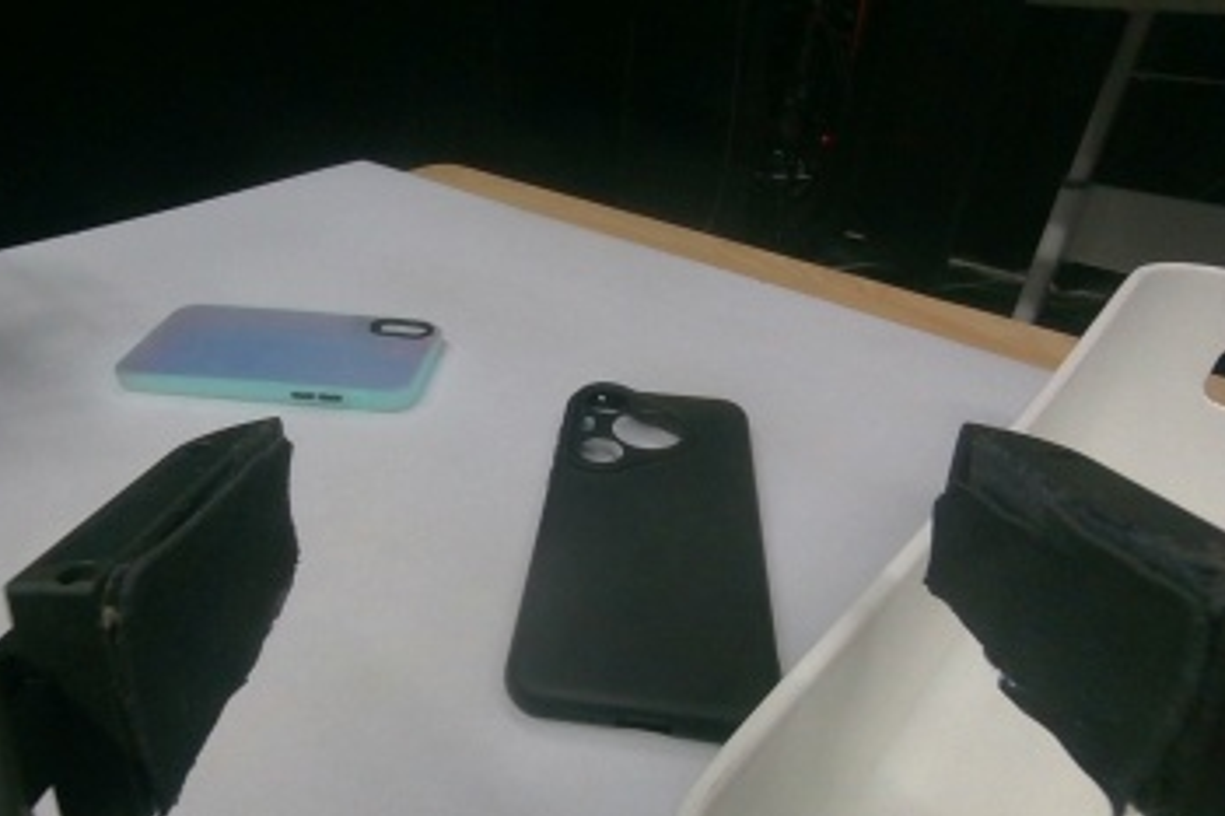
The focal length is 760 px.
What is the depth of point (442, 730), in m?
0.209
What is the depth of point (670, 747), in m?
0.204
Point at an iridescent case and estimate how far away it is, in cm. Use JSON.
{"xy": [281, 355], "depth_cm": 37.2}
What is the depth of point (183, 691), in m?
0.068
